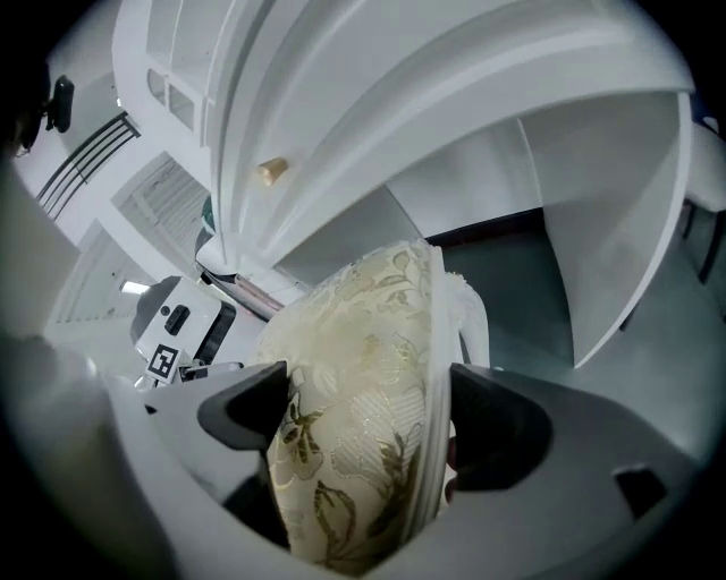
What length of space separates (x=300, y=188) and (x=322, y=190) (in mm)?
27

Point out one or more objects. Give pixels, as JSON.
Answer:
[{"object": "cushion", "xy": [353, 454]}]

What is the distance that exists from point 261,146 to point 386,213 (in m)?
0.658

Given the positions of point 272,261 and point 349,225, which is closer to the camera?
point 272,261

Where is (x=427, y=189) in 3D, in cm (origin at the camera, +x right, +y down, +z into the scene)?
(27.3, -40.5, 66.3)

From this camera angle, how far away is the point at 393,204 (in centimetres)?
77.2

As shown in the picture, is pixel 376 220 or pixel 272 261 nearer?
pixel 272 261

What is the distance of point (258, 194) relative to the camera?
0.179 m

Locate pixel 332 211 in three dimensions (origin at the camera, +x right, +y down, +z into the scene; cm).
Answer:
(-3.1, -7.3, 16.4)

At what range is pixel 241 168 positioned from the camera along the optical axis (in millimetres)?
151

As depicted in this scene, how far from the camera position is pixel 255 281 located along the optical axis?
613mm

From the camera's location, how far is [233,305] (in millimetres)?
909

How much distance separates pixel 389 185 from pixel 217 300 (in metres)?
1.141

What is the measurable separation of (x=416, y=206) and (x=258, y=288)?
2.719ft

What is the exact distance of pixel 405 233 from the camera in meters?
0.813

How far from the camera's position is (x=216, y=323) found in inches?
30.27

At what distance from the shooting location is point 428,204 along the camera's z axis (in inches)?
28.49

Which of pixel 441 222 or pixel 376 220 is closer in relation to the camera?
pixel 376 220
